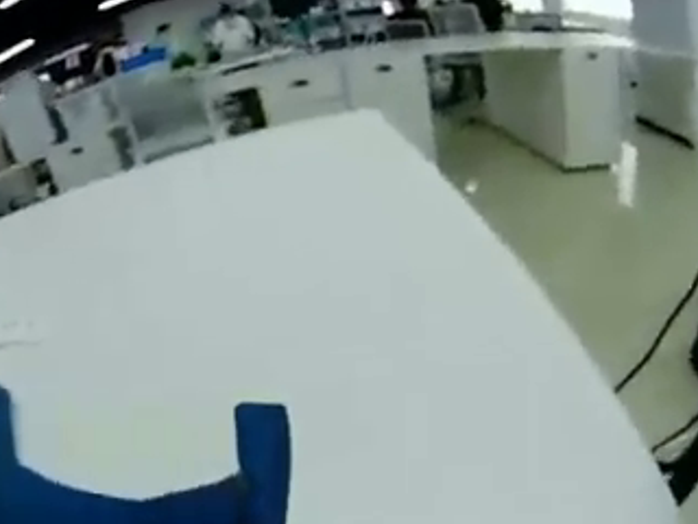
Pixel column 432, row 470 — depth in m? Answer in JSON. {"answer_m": 0.2}
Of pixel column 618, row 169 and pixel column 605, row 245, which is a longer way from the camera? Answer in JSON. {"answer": "pixel column 618, row 169"}
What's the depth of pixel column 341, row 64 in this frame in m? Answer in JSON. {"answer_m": 2.1}
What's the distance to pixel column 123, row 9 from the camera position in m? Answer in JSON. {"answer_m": 4.4}
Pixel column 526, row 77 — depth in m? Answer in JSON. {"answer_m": 2.6}
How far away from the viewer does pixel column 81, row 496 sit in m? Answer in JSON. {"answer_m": 0.2}
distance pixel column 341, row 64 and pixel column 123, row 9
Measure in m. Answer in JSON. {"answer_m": 4.0}
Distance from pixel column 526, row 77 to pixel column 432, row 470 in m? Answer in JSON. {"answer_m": 2.9}
